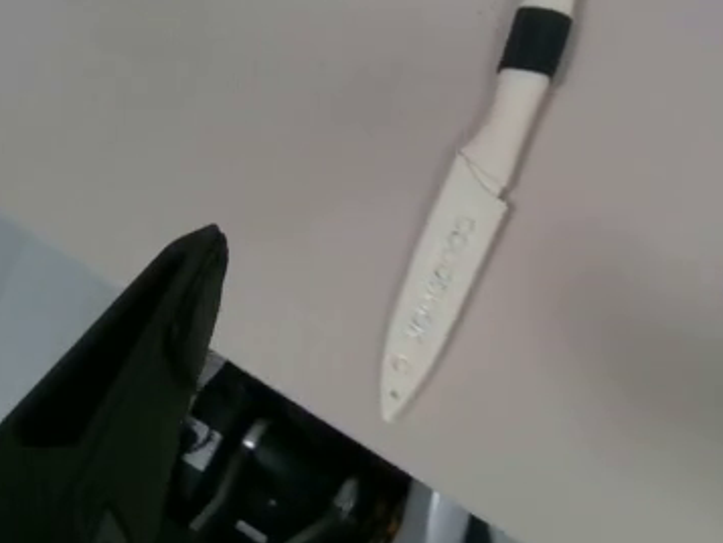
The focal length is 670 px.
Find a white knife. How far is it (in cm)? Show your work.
Pixel: (468, 211)
Endpoints: (450, 170), (504, 193)
Span in pixels = sqrt((504 - 450)^2 + (193 - 170)^2) = 59 px
True span ≈ 2.2 cm
Distance = focal length * true span / span in pixels = 670 * 2.2 / 59 = 25.0 cm
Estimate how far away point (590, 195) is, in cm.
24.5
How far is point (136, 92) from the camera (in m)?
0.27
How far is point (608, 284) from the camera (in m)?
0.25
